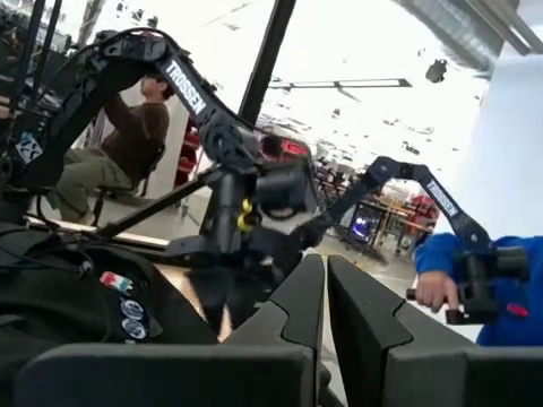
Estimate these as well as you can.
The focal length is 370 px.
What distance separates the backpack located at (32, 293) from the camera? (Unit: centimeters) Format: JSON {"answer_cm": 27.4}
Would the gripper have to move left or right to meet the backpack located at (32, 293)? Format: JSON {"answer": "left"}
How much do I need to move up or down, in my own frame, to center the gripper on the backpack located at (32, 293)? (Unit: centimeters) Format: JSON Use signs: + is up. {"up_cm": -10.0}
